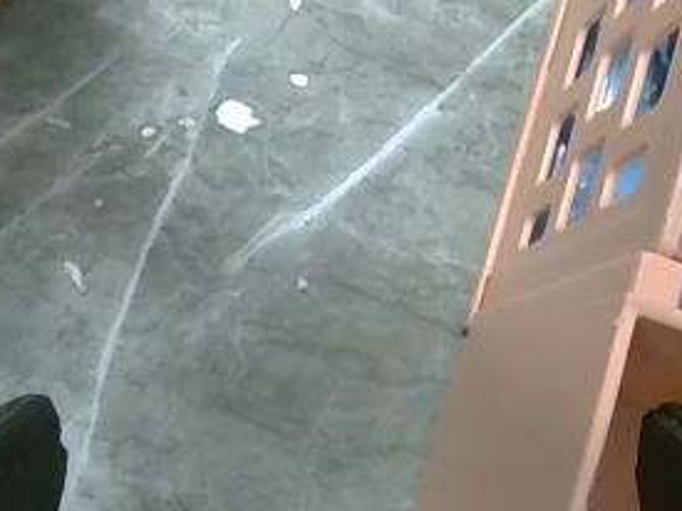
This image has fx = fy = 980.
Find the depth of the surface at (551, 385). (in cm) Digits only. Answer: 13.6
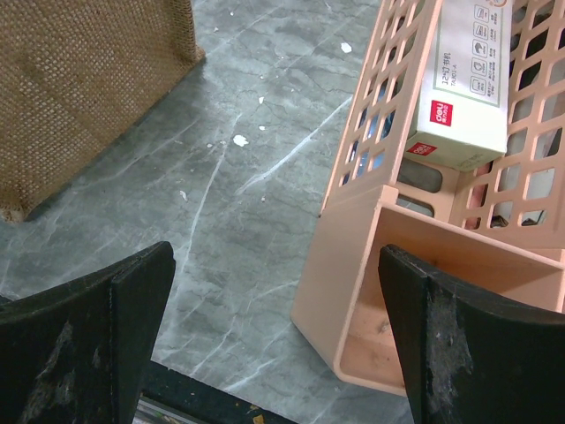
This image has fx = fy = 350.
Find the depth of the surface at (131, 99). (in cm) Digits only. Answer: 18.4
